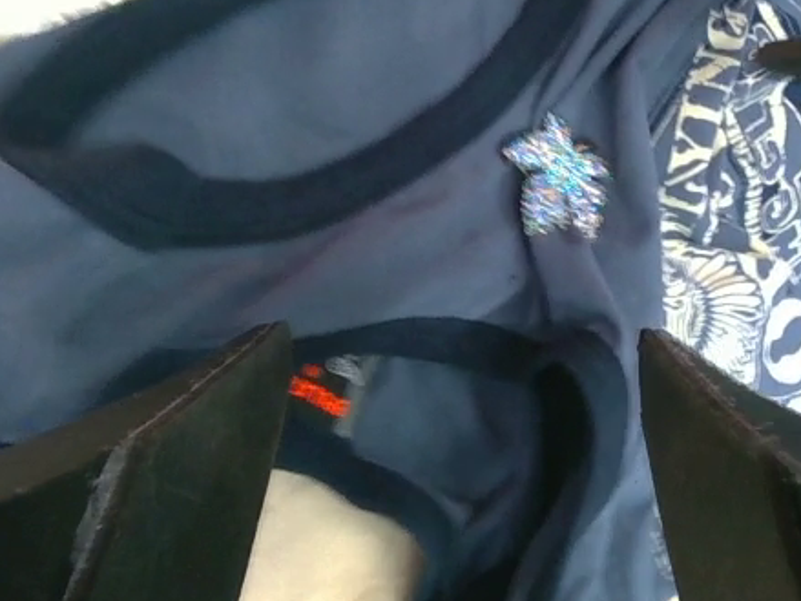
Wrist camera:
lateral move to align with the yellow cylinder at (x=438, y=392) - not in this picture
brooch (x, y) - (x=559, y=176)
